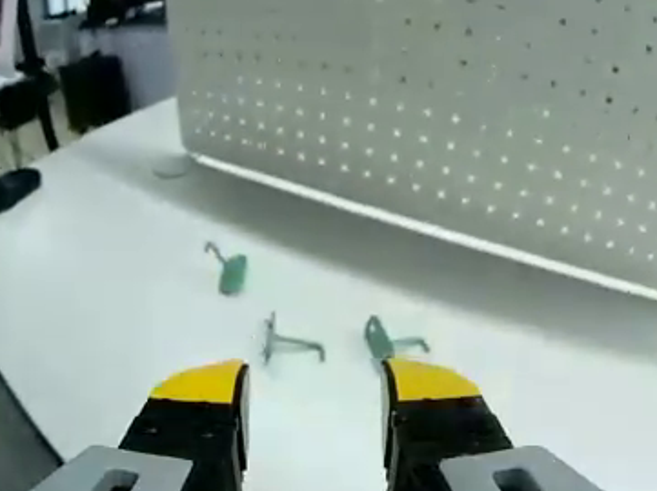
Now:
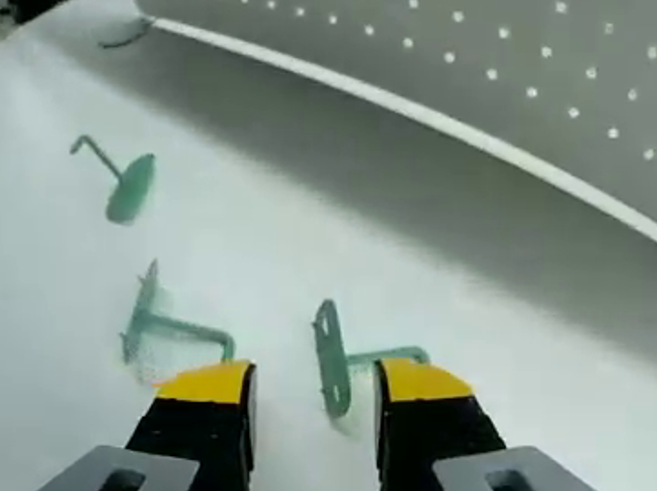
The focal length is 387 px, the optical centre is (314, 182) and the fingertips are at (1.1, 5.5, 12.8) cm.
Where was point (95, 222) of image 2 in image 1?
[210, 297]
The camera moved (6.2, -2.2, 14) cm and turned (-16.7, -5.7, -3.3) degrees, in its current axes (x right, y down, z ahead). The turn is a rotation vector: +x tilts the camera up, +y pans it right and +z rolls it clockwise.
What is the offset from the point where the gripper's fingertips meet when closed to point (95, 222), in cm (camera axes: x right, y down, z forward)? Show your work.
Same point in image 1: (210, 297)
Lens distortion: too large to triangulate
Depth by eye ≈ 18.3 cm
Right of the camera ≈ -11.8 cm
Down from the camera ≈ 2.1 cm
From the fingertips = (right, down, depth) - fingertips = (-11.8, 2.1, 18.3) - (1.1, 5.5, 12.8) = (-12.9, -3.4, 5.5) cm
Between the fingers? no
